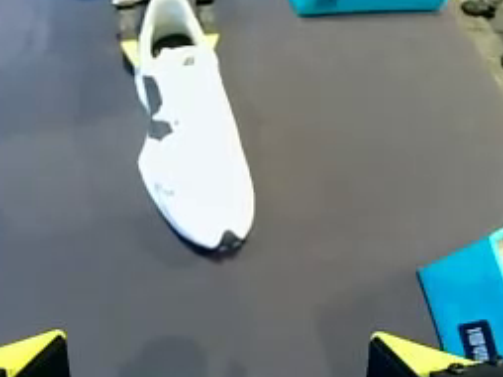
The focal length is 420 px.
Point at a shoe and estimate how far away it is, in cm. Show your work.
Pixel: (191, 161)
Opposite edges: (147, 134), (231, 110)
Apparent span = sqrt((231 - 147)^2 + (134 - 110)^2) = 87 px
True span: about 9.2 cm
Distance = focal length * true span / apparent span = 420 * 9.2 / 87 = 44.4 cm
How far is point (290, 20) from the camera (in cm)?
59.2
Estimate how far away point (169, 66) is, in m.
0.42
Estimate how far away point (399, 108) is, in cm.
55.0
